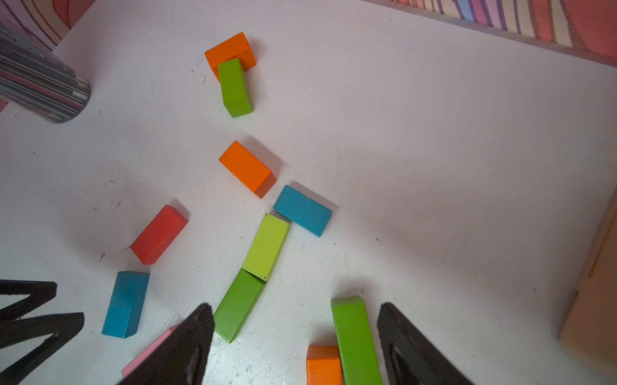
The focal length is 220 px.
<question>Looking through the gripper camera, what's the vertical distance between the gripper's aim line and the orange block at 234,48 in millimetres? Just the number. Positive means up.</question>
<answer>119</answer>
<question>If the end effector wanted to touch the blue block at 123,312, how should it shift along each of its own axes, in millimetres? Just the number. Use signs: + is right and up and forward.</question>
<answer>-187, -121, 88</answer>
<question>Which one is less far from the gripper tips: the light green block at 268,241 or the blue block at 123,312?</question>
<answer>light green block</answer>
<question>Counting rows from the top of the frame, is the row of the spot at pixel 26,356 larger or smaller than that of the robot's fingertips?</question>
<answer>larger</answer>
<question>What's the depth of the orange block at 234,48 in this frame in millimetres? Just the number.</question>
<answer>288</answer>
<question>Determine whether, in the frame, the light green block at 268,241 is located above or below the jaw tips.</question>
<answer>above</answer>
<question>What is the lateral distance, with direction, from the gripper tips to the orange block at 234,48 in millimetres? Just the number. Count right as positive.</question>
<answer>-87</answer>
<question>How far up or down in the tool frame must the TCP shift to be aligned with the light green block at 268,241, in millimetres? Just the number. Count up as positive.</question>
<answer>-59</answer>
